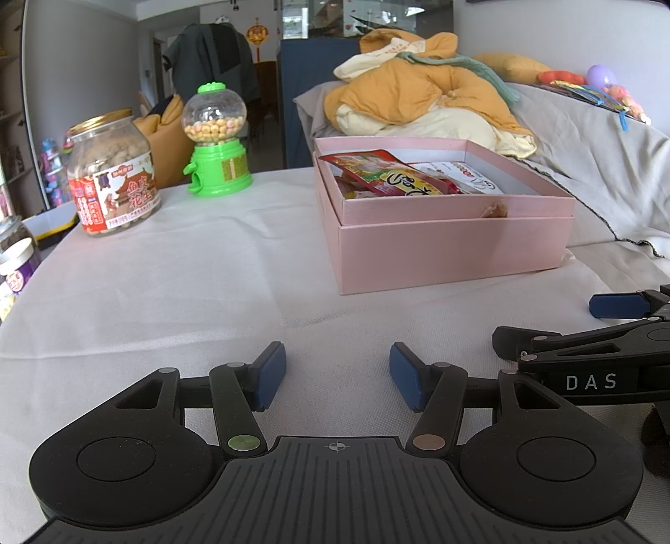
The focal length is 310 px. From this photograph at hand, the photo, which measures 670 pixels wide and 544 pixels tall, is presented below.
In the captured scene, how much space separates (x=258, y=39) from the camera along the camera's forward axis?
357.0 cm

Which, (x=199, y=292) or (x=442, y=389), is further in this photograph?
(x=199, y=292)

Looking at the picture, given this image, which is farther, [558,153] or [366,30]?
[366,30]

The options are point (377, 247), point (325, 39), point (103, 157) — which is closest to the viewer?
point (377, 247)

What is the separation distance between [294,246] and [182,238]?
0.12 metres

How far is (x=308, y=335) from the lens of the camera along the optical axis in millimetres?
179

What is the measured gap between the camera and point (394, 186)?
22.7 cm

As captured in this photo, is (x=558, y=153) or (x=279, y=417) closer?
(x=279, y=417)

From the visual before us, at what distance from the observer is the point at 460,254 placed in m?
0.20

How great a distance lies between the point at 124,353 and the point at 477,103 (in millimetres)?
1003

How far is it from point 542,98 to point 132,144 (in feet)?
3.78

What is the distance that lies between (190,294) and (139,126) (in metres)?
1.45

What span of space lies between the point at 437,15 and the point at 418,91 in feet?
3.60

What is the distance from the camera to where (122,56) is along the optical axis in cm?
280.2

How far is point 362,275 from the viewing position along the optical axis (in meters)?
0.20

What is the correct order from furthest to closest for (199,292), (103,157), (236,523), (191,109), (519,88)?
1. (519,88)
2. (191,109)
3. (103,157)
4. (199,292)
5. (236,523)

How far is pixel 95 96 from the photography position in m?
2.39

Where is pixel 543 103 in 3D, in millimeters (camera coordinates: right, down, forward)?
(702, -584, 770)

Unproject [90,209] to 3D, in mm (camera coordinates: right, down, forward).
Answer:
(-287, -78, 278)

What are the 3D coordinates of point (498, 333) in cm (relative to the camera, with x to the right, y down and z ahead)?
(9.1, 3.2, 15.6)

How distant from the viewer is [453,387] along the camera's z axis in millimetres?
85

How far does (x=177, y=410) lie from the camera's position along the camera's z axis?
7.3 centimetres

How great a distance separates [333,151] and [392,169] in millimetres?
110
